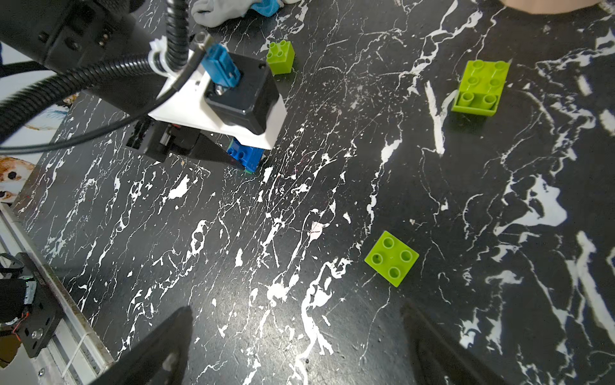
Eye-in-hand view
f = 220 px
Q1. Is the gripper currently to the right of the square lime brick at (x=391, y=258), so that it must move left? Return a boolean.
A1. false

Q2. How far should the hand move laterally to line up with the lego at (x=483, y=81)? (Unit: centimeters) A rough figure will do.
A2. 17 right

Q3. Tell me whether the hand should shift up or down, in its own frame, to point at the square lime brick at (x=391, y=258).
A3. down

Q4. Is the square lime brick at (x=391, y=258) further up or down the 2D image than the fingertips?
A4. up

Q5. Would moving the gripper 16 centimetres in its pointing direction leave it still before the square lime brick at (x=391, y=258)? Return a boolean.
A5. false

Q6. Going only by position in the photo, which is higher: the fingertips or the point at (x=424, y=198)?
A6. the point at (x=424, y=198)

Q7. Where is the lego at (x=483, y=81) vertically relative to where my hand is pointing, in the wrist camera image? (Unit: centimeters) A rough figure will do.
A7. 9 up

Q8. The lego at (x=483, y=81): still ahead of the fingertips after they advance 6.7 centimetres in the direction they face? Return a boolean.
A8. true

